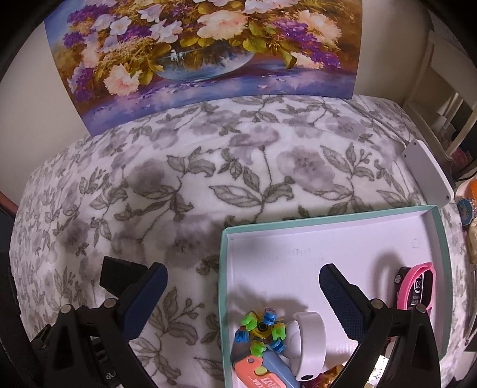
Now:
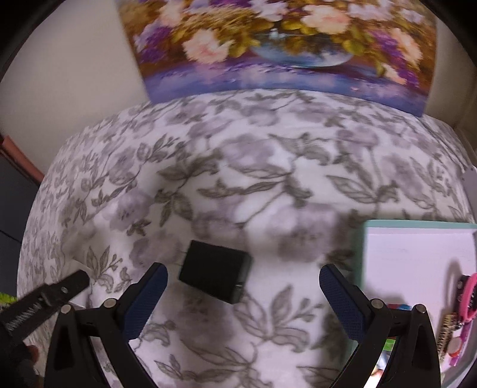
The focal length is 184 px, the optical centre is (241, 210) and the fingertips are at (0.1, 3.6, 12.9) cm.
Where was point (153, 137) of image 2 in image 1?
[89, 171]
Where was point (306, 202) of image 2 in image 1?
[185, 215]
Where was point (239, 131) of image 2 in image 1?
[145, 157]
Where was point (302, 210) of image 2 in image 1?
[181, 223]
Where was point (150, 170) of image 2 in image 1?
[87, 202]
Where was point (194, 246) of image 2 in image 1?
[105, 261]
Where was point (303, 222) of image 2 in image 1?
[182, 234]
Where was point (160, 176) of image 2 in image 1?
[91, 206]
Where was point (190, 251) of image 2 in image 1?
[103, 265]
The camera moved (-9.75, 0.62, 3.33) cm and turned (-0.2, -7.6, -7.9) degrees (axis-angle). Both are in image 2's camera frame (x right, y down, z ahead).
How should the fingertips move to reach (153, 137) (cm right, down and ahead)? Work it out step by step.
Same point in image 1: (89, 171)
Lens distortion: too large to triangulate
Depth by eye ≈ 25.9 cm
Right of the camera ≈ -14.5 cm
Down from the camera ≈ -11.9 cm
Offset = (right, down, depth) - fingertips = (-14.5, -11.9, 25.9) - (0.1, 3.6, 12.9) = (-14.6, -15.5, 13.0) cm
Between the fingers? no
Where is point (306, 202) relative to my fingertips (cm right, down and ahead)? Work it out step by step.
Same point in image 1: (185, 215)
Lens distortion: small
With the camera's turn undone = (185, 215) rotated by (0.2, 7.6, 7.9) degrees = (211, 208)
Parallax in x = 211 - 306 = -95 px
Pixels from centre = 211 - 241 = -30 px
Depth = (focal length * move right - pixels from centre * move ahead) / parallax = (184 * (-9.75) - (-30) * 3.33) / (-95) = (-1794 - (-99.9)) / (-95) = -1694.1 / (-95) = 17.8 cm
Right of the camera ≈ 6.6 cm
Down from the camera ≈ -0.8 cm
Offset = (right, down, depth) - fingertips = (6.6, -0.8, 17.8) - (0.1, 3.6, 12.9) = (6.5, -4.4, 4.9) cm
Between the fingers? no
